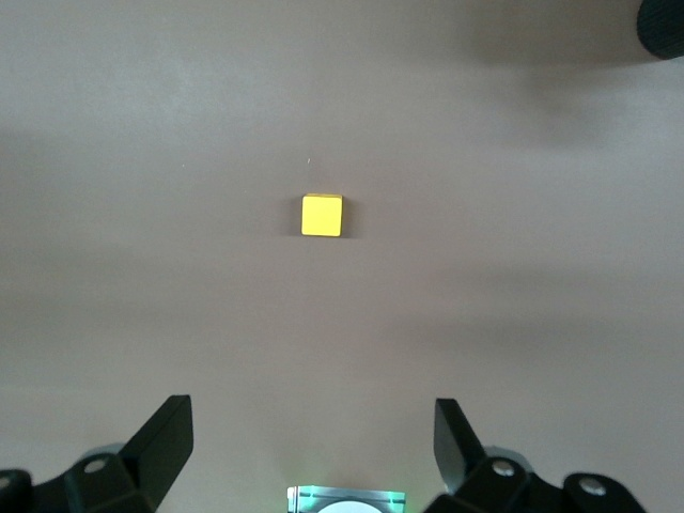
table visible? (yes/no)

Yes.

